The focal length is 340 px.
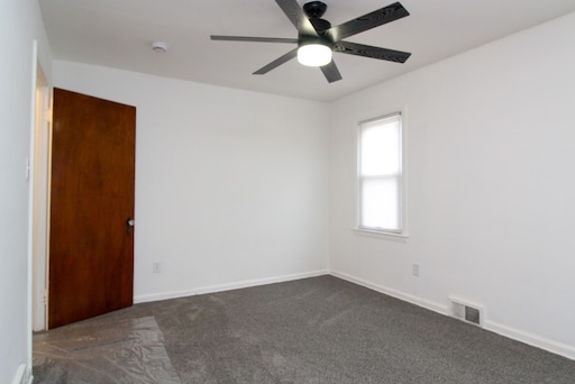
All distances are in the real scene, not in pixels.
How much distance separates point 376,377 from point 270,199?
2.85 metres

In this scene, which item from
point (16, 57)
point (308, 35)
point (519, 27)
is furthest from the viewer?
point (519, 27)

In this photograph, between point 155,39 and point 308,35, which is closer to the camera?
point 308,35

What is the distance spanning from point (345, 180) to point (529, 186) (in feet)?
7.89

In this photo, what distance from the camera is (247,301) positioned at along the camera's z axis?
3.89 metres

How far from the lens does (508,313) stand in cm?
293

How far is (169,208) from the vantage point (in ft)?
13.4

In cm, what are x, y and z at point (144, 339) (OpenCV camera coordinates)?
(-119, 123, 289)

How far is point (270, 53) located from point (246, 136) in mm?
1455

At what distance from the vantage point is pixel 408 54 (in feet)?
7.78

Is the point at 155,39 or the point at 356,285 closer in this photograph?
the point at 155,39

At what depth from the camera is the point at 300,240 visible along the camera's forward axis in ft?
16.3

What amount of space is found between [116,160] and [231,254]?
176 centimetres

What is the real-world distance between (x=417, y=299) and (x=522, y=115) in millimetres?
2102

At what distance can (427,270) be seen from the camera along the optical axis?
12.0 ft

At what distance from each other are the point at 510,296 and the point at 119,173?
3916 millimetres

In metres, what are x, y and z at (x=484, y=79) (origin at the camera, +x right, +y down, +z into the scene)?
(1.81, -1.04, 3.13)

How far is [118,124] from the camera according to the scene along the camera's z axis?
3646mm

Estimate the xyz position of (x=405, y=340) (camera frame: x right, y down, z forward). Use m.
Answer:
(0.99, 1.24, 2.84)

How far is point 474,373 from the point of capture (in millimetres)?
2314

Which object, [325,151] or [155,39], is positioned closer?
[155,39]

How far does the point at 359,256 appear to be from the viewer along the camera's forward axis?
4.59 meters

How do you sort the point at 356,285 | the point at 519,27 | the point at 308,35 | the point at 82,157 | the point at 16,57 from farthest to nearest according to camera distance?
the point at 356,285, the point at 82,157, the point at 519,27, the point at 308,35, the point at 16,57
